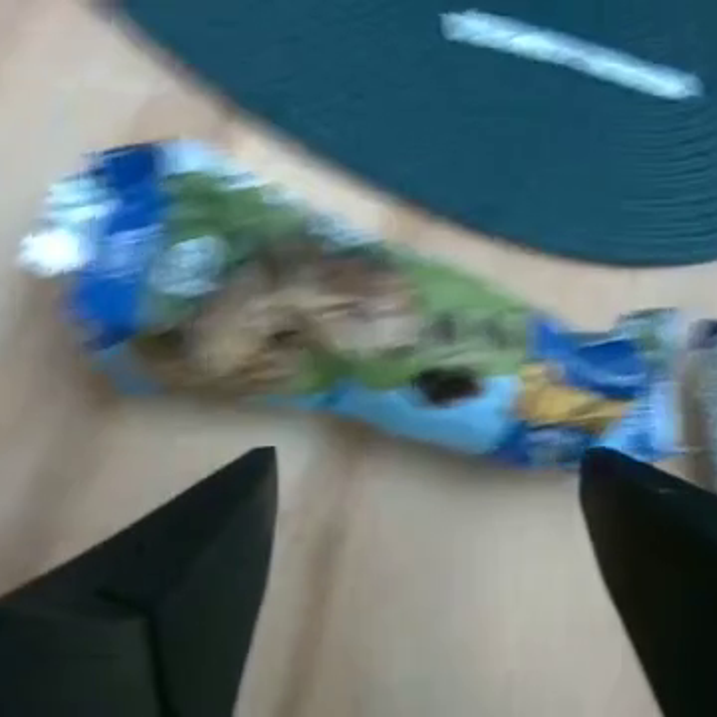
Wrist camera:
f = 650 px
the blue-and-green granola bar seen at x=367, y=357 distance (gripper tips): 25 mm
